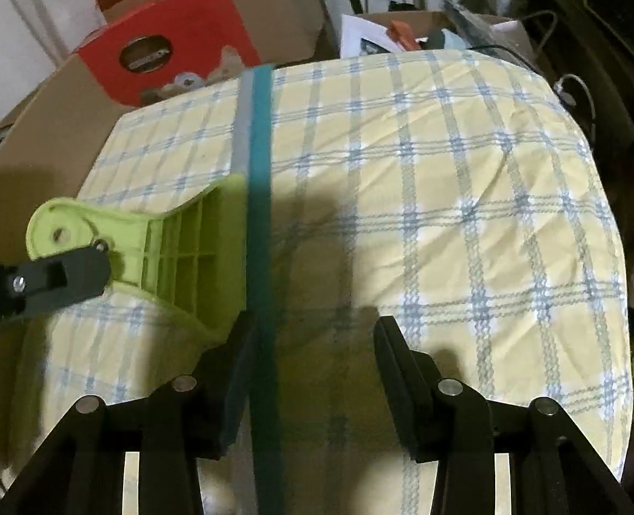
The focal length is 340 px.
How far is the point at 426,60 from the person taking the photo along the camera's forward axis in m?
0.205

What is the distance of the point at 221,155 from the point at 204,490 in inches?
7.69

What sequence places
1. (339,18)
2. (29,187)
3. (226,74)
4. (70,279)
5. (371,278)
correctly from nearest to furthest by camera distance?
1. (70,279)
2. (371,278)
3. (29,187)
4. (226,74)
5. (339,18)

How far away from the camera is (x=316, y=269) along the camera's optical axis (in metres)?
0.154

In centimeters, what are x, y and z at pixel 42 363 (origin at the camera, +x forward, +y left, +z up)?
(17.1, 19.5, -8.0)

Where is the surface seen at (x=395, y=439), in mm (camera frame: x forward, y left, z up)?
(111, -30, -69)

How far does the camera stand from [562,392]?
0.099 metres

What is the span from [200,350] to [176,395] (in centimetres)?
8.2

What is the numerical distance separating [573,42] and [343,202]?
0.518 m

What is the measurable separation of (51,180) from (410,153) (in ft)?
0.922

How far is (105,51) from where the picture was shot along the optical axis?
42.3 cm

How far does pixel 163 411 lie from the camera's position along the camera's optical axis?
2.55 inches

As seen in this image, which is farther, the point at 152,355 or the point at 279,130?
the point at 279,130

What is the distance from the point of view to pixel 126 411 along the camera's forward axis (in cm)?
6.7

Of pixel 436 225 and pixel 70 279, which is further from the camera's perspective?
pixel 436 225

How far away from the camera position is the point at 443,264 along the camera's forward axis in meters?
0.138

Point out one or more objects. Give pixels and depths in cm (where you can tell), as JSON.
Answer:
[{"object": "checked cloth", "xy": [432, 199], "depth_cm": 15.4}, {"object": "green squeegee", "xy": [171, 248]}]

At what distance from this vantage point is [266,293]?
15.4cm
